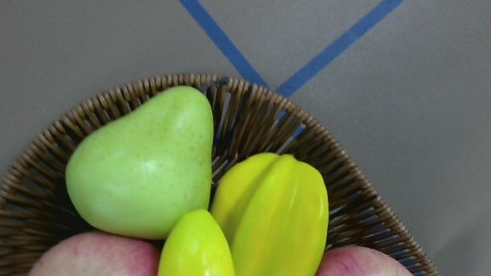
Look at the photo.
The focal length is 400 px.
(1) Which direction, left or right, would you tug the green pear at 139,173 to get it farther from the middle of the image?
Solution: left
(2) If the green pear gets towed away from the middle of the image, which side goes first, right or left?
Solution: left
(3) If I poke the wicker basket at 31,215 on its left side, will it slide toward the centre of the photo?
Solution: yes
